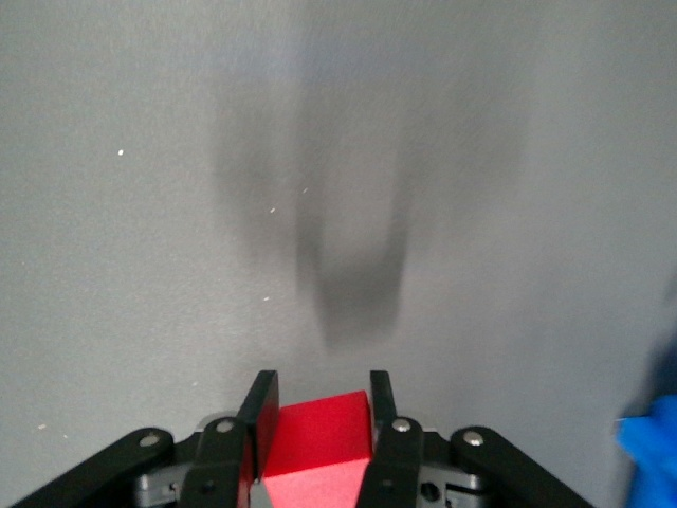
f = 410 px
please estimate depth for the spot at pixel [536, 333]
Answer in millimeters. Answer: In this image, the depth of the spot at pixel [536, 333] is roughly 230 millimeters.
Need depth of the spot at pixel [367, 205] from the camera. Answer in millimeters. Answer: The camera is separated from the spot at pixel [367, 205] by 198 millimeters.
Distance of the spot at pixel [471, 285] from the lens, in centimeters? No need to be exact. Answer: Measured from the camera, the spot at pixel [471, 285] is 22 centimeters away.
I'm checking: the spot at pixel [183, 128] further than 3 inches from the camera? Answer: yes
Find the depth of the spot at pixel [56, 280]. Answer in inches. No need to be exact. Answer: From where the picture was taken, the spot at pixel [56, 280] is about 7 inches away.
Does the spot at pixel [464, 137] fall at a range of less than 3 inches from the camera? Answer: no
